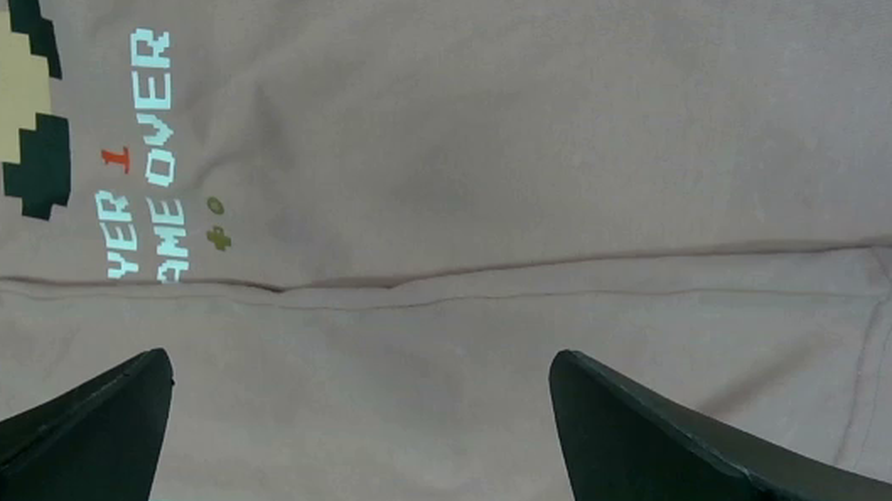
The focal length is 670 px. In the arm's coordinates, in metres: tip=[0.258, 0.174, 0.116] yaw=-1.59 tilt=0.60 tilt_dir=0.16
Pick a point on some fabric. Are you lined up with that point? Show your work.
Fabric: at (365, 142)
Where the gripper would land if lowered straight down: (396, 256)
Error right in the image ≈ -0.012 m
Error up in the image ≈ 0.043 m
Image right, in the arm's axes = (cos(yaw), sin(yaw)) = (cos(-1.59), sin(-1.59)) = (-0.019, -1.000)
Image up, in the arm's axes = (-sin(yaw), cos(yaw)) = (1.000, -0.019)
Move = error right · image right + error up · image up = -0.012 · (-0.019, -1.000) + 0.043 · (1.000, -0.019) = (0.043, 0.011) m
New position = tip + move = (0.258, 0.174) + (0.043, 0.011) = (0.301, 0.185) m
Length of the move = √(0.043² + 0.011²) = 0.044 m
Lined up (within 0.02 m)? 0.044 ≥ 0.02, so no
